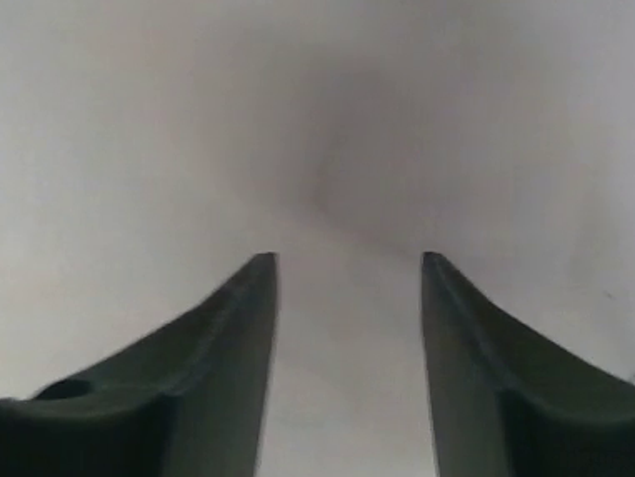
The spot at pixel (607, 232) sits 15.9 centimeters from the camera.
The range from the camera to the spot at pixel (175, 351) is 9.2 centimeters.
In camera coordinates, the spot at pixel (35, 109) has a depth of 18.3 centimeters.
In this photo, of the spot at pixel (627, 94) and the spot at pixel (267, 414), the one closer to the camera is the spot at pixel (627, 94).
Ranking the spot at pixel (500, 259) and the spot at pixel (262, 339) by depth, the farther comes out as the spot at pixel (500, 259).
